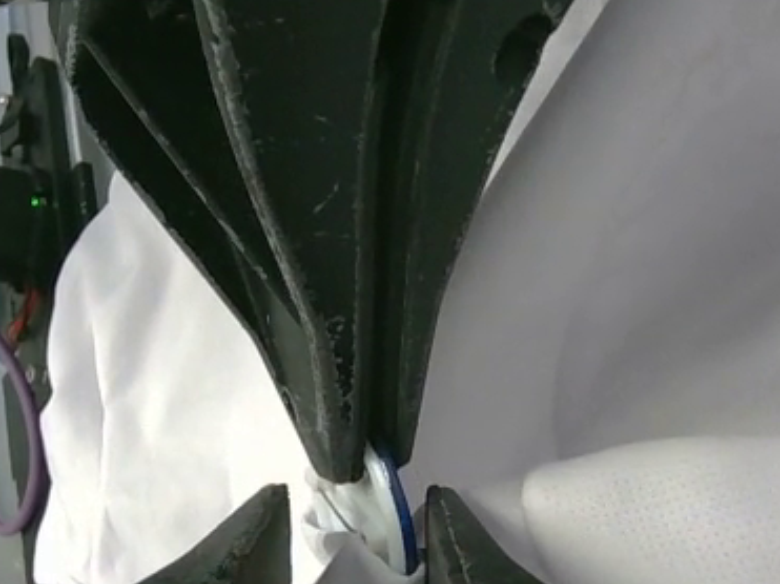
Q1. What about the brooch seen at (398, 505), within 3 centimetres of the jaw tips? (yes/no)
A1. yes

